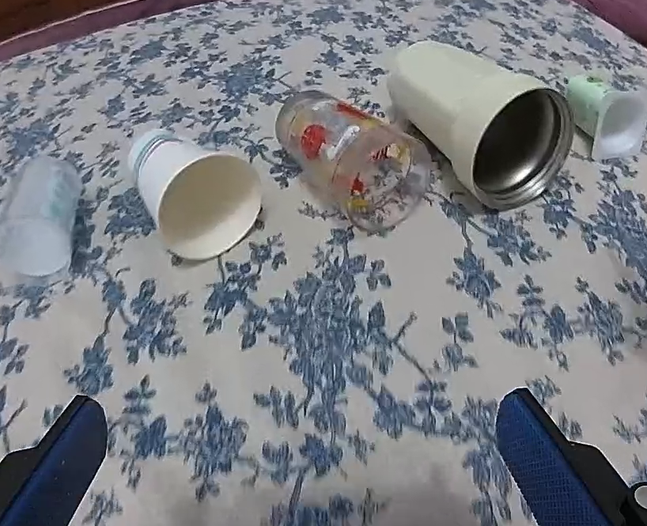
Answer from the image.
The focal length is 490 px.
The depth at the point at (577, 395) is 23.0 centimeters.
Taking the point at (25, 475) as the reference, the point at (382, 396) is farther away by 16.5 centimeters.
When the point at (28, 76) and the point at (141, 306) are compared by camera distance, the farther is the point at (28, 76).
The distance between the lens and the point at (244, 363) is 25.6 centimeters.
The camera is separated from the point at (161, 316) by 27.6 centimeters.
